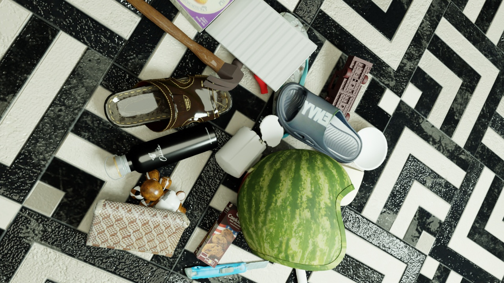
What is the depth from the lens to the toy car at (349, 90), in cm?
89.6
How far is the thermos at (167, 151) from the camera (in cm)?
75.9
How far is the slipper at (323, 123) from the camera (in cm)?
83.1
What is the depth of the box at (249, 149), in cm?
81.2
